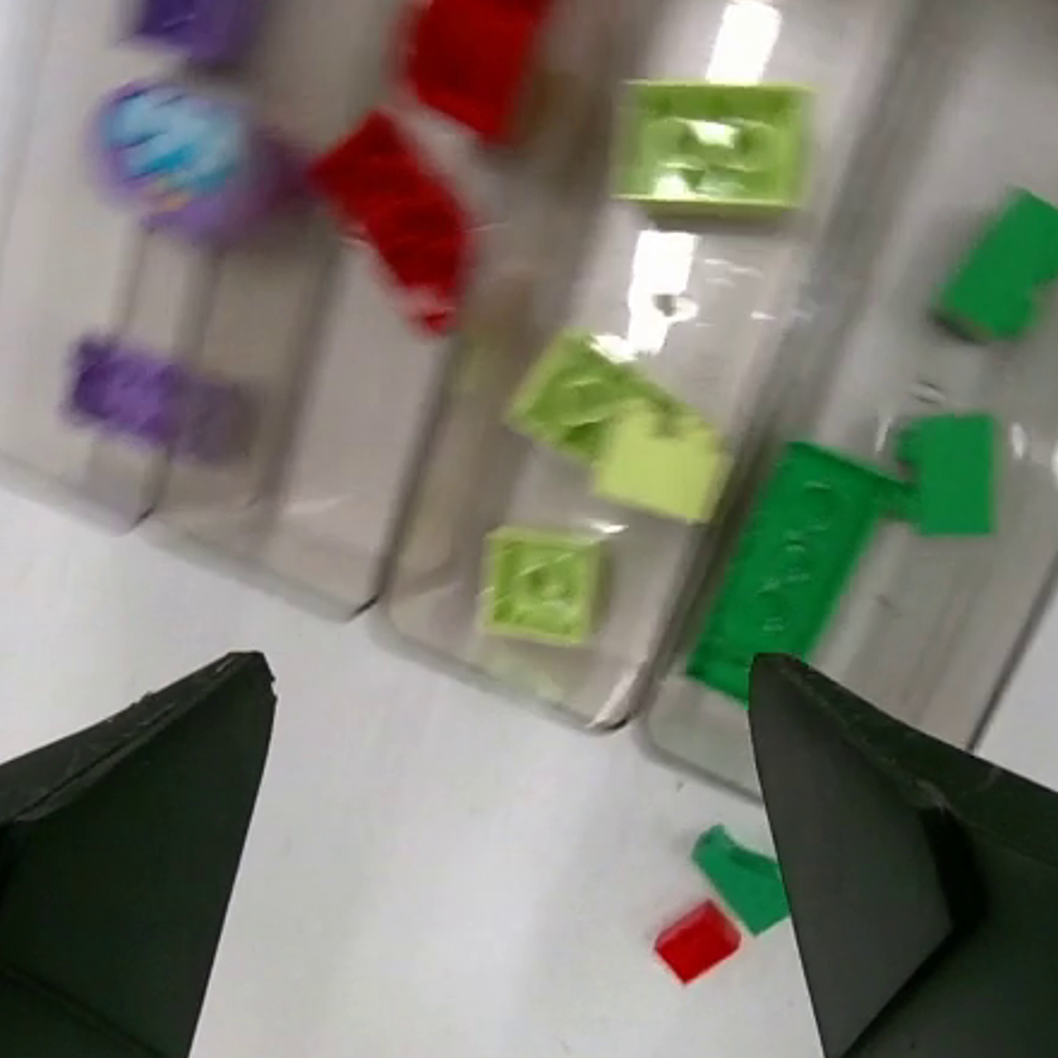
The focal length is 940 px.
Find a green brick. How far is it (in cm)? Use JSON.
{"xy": [737, 876], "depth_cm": 29.7}
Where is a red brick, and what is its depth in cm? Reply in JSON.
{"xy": [696, 941], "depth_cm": 30.7}
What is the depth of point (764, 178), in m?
0.252
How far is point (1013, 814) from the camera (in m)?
0.081
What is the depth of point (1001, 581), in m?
0.271
